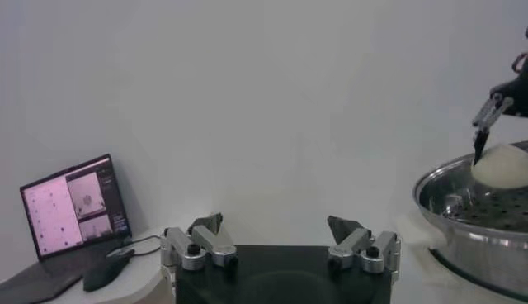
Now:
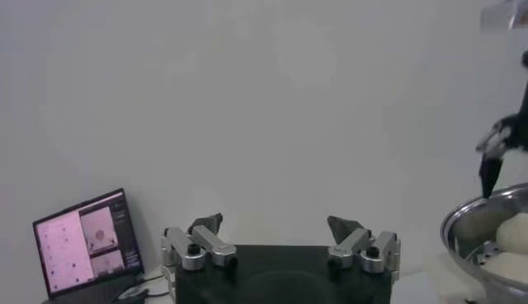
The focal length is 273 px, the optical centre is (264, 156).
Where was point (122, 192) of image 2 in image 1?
[109, 158]
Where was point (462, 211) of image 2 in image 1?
[437, 172]
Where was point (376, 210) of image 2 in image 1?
[359, 177]
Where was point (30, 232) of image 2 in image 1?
[18, 197]
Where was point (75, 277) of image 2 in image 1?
[64, 240]
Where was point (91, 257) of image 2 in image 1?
[80, 221]
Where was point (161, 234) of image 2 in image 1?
[148, 199]
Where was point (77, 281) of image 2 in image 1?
[66, 244]
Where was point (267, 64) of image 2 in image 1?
[255, 28]
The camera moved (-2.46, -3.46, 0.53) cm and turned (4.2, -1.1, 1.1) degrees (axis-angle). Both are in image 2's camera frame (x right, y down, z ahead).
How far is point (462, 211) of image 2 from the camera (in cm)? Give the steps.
Same point in image 1: (437, 172)
Lens distortion: small
Corrected for the turn = (437, 172) rotated by (-4.2, 1.1, -1.1) degrees = (446, 189)
Shift in y = 189 - 211 = -22 px
Pixels from centre = 189 - 156 = 33 px
Depth = (focal length · move down - pixels from centre · move ahead) / shift = (273 · (-3.46) - 33 · 0.53) / (-22) = (-944.58 - 17.49) / (-22) = -962.07 / (-22) = 43.7 cm
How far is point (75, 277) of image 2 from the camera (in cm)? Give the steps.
Same point in image 1: (64, 240)
Lens distortion: small
Corrected for the turn = (64, 240) rotated by (-4.2, 1.1, -1.1) degrees = (69, 265)
Shift in y = 265 - 277 = -12 px
Pixels from centre = 265 - 156 = 109 px
Depth = (focal length · move down - pixels from centre · move ahead) / shift = (273 · (-3.46) - 109 · 0.53) / (-12) = (-944.58 - 57.77) / (-12) = -1002.35 / (-12) = 83.5 cm
